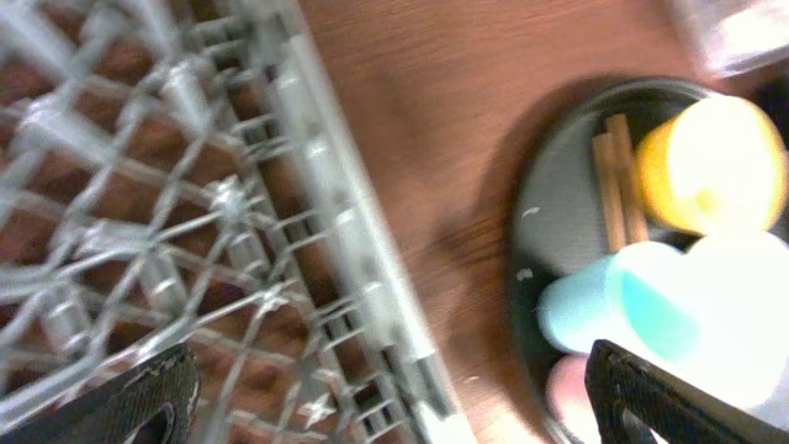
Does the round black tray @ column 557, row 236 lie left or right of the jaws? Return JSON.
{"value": "right"}
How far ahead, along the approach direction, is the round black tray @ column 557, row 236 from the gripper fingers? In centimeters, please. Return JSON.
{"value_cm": 22.3}
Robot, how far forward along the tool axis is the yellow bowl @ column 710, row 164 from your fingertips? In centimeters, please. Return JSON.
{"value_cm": 29.6}
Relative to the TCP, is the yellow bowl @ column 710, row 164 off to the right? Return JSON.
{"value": true}
